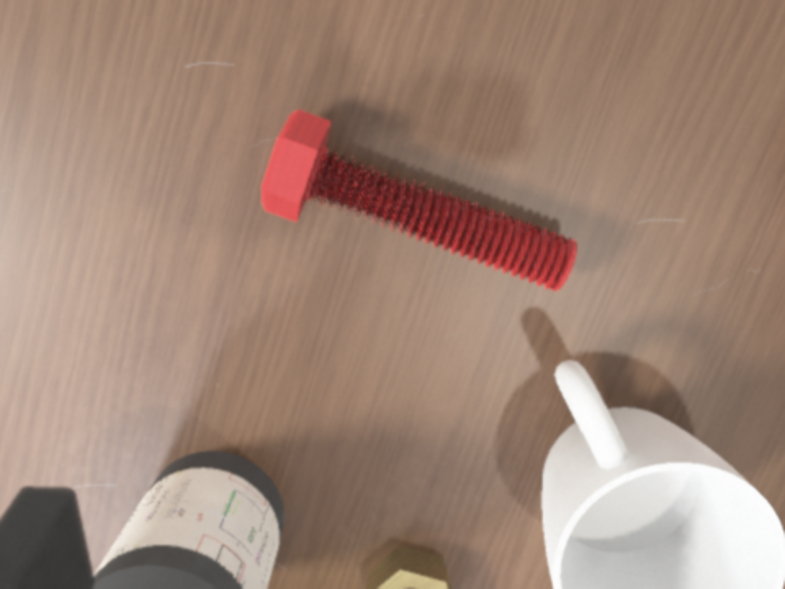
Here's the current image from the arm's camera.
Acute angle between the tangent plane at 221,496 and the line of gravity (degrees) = 0
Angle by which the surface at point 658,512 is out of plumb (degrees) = 90
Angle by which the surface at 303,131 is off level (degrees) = 60
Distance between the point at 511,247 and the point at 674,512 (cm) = 13.0
